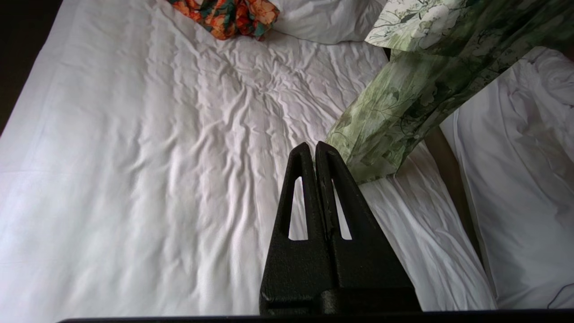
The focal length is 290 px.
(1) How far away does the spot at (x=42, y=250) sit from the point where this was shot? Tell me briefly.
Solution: Roughly 461 mm.
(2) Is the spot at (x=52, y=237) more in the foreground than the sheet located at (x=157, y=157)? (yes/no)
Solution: Yes
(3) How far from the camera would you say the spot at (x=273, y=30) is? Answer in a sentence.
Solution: The spot at (x=273, y=30) sits about 1051 mm away.
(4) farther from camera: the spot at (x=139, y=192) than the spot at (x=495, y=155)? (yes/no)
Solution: No
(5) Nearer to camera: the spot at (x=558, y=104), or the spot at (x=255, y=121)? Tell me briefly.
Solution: The spot at (x=255, y=121).
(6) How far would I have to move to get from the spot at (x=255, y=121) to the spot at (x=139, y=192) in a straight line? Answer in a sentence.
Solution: They're about 347 mm apart.
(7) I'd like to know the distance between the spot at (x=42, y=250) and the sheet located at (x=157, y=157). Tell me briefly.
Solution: approx 251 mm
